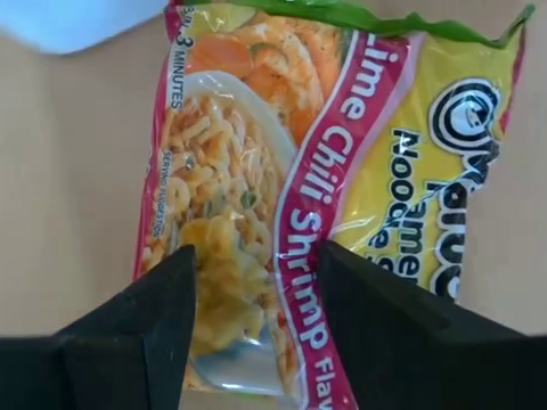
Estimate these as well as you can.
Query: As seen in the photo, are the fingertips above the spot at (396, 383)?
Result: yes
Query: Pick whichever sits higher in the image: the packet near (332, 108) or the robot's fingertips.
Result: the packet near (332, 108)
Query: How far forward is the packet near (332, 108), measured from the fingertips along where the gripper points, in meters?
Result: 0.007
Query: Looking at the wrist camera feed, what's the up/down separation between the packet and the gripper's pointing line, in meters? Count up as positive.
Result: 0.045
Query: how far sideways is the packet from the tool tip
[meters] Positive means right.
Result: 0.020
